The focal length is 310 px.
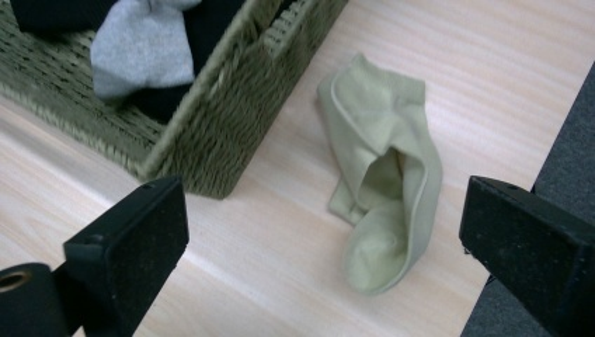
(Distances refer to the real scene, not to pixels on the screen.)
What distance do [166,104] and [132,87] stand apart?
27mm

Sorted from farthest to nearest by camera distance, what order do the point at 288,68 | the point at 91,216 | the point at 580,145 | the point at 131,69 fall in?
the point at 580,145 → the point at 91,216 → the point at 131,69 → the point at 288,68

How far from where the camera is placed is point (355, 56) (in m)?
0.23

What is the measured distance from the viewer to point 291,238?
23.7cm

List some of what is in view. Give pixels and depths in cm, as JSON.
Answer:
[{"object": "woven basket", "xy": [211, 132], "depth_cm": 15.9}]

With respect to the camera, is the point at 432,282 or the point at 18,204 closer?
the point at 432,282

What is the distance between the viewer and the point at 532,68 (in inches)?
9.25

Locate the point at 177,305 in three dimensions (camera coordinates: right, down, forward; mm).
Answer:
(-94, 108, 239)

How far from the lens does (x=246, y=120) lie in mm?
192

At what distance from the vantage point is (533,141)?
0.749ft

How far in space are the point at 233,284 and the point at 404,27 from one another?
24.8 cm

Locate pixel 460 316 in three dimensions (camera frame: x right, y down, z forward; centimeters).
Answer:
(11.9, 10.7, 21.9)

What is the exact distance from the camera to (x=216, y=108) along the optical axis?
5.91 inches

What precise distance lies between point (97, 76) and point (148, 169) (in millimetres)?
155

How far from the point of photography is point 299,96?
0.823 feet

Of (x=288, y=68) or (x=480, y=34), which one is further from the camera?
(x=480, y=34)

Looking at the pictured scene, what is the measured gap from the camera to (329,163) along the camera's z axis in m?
0.24

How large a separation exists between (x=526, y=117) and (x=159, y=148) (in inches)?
10.11
